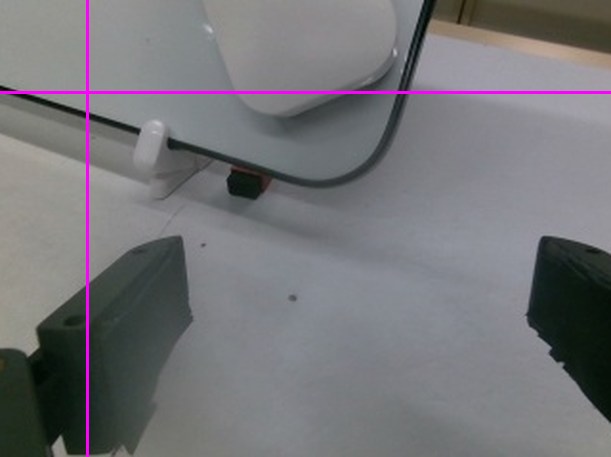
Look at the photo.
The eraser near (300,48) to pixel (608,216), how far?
0.167 m
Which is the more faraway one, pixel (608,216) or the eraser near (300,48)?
pixel (608,216)
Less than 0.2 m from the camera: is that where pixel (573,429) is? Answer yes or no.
yes
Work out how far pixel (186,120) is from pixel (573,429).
0.183 m
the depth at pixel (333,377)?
0.137 m
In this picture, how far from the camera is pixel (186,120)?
0.182 m
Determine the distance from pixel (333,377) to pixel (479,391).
0.049 m
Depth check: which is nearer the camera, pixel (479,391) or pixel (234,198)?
pixel (479,391)
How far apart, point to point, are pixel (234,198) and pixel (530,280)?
0.134 m
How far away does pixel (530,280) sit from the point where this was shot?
0.168 m
